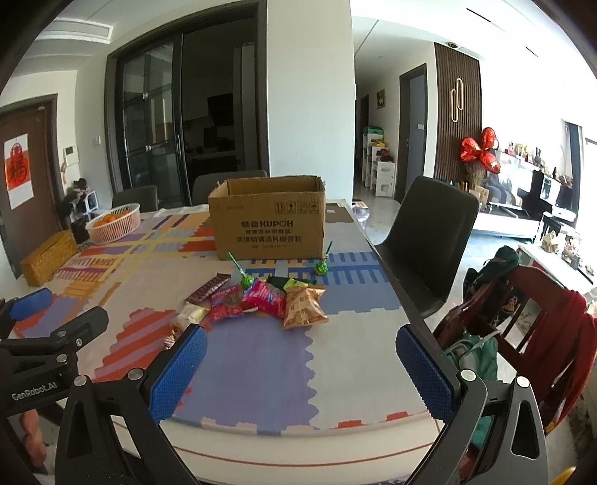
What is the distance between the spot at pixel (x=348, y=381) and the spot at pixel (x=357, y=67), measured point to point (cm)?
That's roughly 456.1 centimeters.

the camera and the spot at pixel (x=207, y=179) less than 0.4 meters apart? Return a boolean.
False

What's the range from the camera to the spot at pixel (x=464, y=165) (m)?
Somewhere near 2.072 meters.

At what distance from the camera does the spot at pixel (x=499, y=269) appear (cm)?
That's 38.1 centimeters.

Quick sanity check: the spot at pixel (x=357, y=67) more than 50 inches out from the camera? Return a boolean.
True

